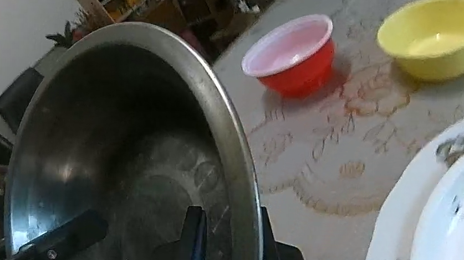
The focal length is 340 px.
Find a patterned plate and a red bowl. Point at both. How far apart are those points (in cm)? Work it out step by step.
Patterned plate: pixel (391, 237), depth: about 15.2 cm
Red bowl: pixel (289, 50), depth: about 41.9 cm
Difference in the image plane: about 15.3 cm
Depth difference = 41.9 - 15.2 = 26.7 cm
Total distance = sqrt(difference in the image plane^2 + depth difference^2) = sqrt(15.3^2 + 26.7^2) = 30.8 cm
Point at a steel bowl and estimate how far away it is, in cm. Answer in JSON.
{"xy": [132, 132], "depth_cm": 17.7}
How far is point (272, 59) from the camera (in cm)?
41.8
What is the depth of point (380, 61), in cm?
33.9
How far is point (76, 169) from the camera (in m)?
0.188
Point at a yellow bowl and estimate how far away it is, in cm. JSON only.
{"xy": [434, 37], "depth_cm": 30.3}
